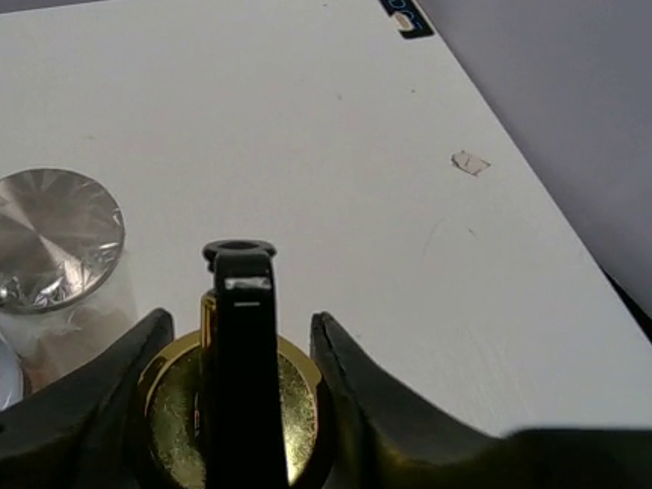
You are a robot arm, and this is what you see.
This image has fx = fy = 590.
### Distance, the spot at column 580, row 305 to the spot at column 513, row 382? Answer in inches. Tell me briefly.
Approximately 3.4 inches.

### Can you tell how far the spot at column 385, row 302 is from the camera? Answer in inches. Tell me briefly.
Somewhere near 16.4 inches.

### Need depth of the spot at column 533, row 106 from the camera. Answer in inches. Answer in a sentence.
I'd say 20.4 inches.

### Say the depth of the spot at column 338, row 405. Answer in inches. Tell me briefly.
Looks like 3.7 inches.

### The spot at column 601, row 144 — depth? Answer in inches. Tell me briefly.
Roughly 18.6 inches from the viewpoint.

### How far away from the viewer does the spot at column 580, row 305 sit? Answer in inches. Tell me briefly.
Depth: 17.5 inches.

